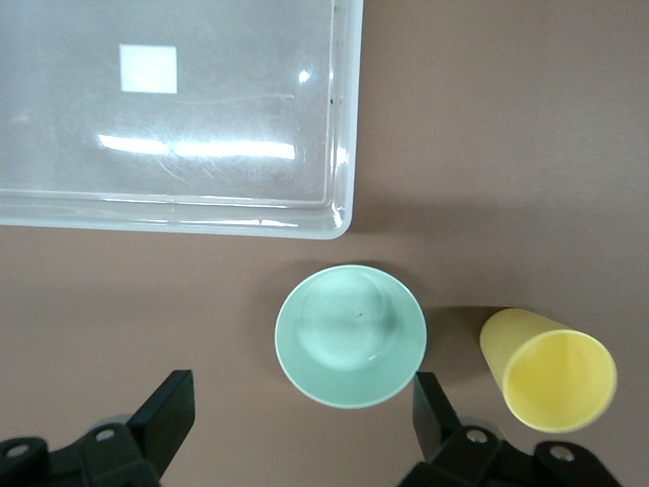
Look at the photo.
A grasp on the bowl requires a jaw opening of about 12.0 centimetres.
Along the camera's viewing axis, the bowl is 35.4 centimetres out.
